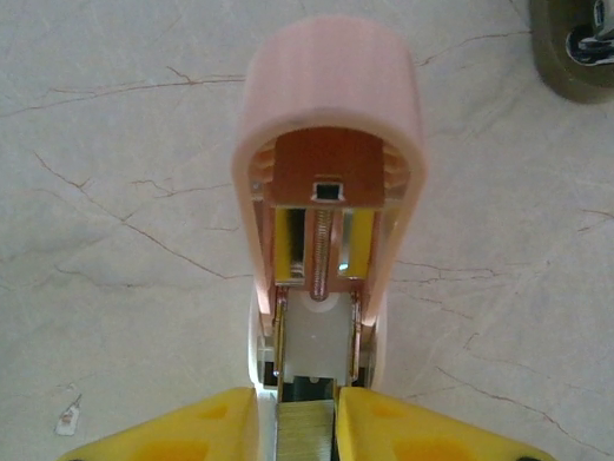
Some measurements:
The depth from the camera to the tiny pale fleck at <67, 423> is 0.118 meters.
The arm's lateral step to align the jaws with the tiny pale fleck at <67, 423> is 0.059 meters to the left.
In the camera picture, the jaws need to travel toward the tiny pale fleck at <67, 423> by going down.
